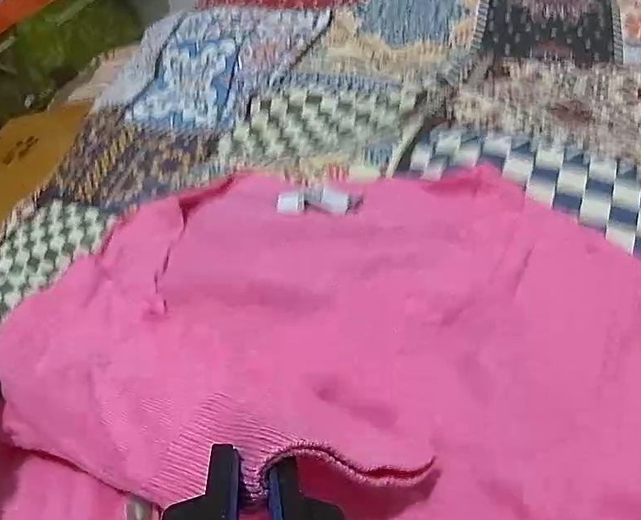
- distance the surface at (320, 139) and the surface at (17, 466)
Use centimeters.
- Around 32.3 cm
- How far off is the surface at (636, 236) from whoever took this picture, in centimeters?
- Around 20.4 cm
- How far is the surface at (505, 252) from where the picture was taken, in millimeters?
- Around 213 mm
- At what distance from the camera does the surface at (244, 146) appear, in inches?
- Around 17.5 in
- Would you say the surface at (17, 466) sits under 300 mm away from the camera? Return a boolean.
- True
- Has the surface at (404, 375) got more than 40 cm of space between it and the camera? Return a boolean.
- False
